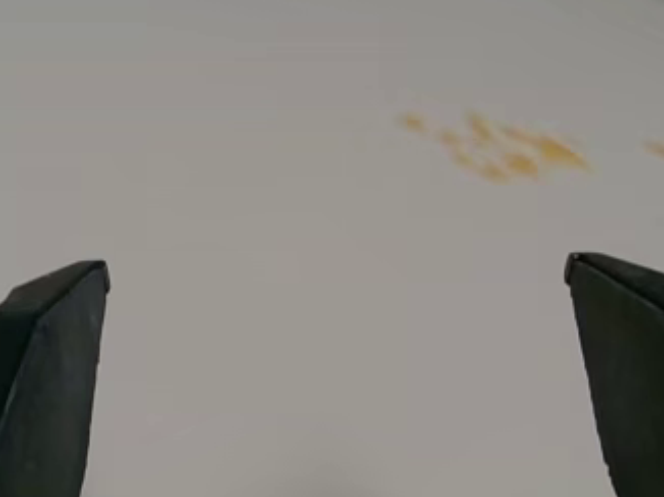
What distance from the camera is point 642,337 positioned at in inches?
4.08

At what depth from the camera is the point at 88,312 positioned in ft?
0.370

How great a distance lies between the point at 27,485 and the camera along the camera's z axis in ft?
0.286

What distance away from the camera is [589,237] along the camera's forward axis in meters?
0.325

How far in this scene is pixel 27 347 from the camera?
0.091 meters

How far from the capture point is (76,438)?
106 mm
